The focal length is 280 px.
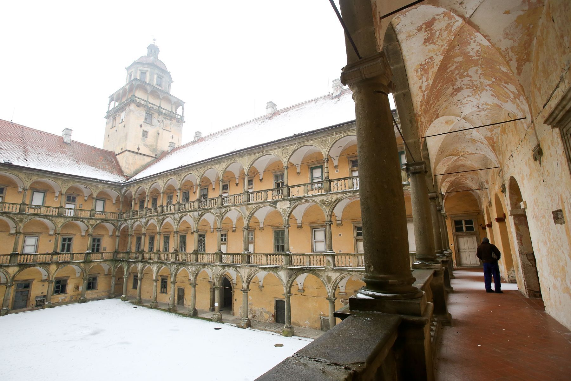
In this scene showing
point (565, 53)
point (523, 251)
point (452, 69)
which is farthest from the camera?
point (523, 251)

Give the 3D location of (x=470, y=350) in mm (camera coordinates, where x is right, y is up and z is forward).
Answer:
(2582, -2233, 3902)

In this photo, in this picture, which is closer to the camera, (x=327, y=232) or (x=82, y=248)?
(x=327, y=232)

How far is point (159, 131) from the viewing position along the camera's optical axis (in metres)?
30.8

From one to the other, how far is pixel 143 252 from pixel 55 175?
28.7ft

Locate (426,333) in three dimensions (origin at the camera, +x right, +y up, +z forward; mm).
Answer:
(1364, -1383, 2711)

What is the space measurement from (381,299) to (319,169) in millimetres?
13955

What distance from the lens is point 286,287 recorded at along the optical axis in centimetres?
1459

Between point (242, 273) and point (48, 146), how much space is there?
20859 mm

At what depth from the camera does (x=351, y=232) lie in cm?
1518

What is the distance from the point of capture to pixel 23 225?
19781 millimetres

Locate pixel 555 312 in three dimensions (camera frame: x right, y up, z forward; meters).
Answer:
(5.40, -2.44, 5.61)

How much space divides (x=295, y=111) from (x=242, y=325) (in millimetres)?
14152

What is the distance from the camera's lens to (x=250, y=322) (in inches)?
636

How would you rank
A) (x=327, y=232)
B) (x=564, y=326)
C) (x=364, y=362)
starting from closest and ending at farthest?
(x=364, y=362), (x=564, y=326), (x=327, y=232)

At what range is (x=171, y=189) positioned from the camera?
23.4 m

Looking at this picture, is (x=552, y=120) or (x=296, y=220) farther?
(x=296, y=220)

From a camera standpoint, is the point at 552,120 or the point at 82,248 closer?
the point at 552,120

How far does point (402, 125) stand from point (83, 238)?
2646cm

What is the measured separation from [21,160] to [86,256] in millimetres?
8404

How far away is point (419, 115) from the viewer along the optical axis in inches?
260

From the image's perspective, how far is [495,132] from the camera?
9.18 metres

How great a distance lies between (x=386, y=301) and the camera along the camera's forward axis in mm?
2580
